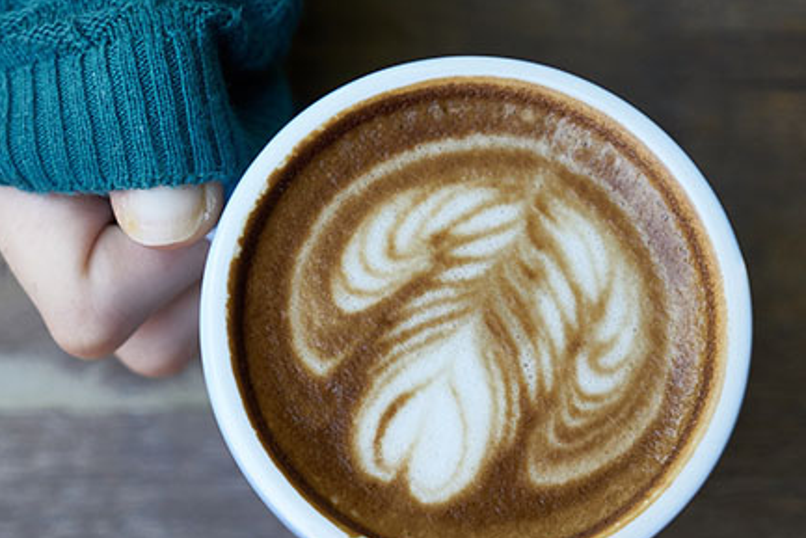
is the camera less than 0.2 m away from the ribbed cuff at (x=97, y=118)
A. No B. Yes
A
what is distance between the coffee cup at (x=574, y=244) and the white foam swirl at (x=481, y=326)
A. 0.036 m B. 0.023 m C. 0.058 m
B
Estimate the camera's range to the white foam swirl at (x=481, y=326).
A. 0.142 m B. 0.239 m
B
